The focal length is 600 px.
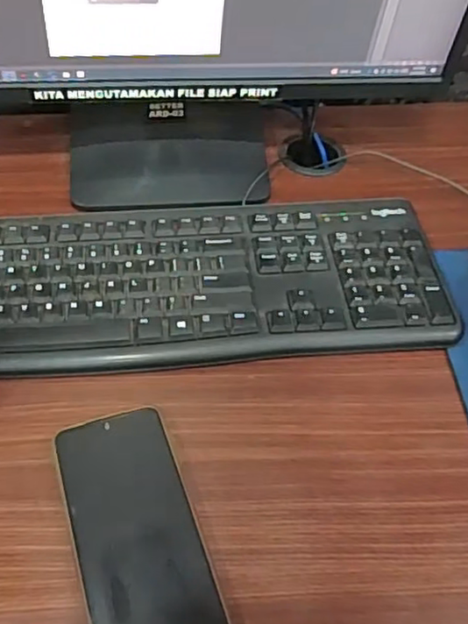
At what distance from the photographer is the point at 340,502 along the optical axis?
0.401 meters

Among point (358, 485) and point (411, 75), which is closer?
point (358, 485)

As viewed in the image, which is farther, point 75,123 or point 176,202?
point 75,123

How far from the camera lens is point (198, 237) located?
0.502 metres

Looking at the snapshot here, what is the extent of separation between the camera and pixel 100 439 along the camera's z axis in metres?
0.397

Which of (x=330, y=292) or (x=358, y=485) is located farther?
(x=330, y=292)

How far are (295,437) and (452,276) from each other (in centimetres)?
20.7

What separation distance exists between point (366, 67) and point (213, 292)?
0.242 m

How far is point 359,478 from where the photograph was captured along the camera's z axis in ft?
1.353

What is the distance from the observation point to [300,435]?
423 mm

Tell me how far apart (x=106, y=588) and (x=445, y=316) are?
30.9 cm

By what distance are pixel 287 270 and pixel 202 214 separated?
91 millimetres

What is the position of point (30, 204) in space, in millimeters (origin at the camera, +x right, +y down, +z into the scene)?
(-192, -101, 538)

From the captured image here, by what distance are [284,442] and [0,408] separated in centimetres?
20.2

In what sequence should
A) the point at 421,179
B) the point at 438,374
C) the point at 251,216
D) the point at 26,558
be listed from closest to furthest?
the point at 26,558, the point at 438,374, the point at 251,216, the point at 421,179

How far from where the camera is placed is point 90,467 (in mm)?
386

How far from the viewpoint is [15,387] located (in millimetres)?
424

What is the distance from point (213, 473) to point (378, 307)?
0.179 metres

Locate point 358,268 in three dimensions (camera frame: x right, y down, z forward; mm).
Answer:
(97, -35, 495)

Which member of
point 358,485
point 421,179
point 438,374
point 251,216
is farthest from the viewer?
point 421,179

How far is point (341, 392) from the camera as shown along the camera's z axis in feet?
1.456

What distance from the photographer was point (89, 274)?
0.469 meters

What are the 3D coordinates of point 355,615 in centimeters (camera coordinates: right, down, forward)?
(6.7, 17.5, 36.4)
